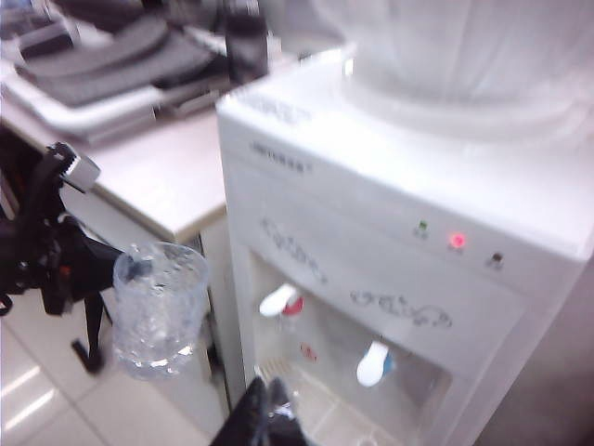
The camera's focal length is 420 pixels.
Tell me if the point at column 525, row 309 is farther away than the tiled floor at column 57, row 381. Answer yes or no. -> No
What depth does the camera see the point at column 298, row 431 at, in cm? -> 7.8 cm
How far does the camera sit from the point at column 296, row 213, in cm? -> 35.8 cm
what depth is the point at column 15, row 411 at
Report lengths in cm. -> 111.3 cm
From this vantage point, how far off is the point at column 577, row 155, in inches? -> 11.9 in
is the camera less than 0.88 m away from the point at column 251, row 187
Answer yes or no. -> Yes
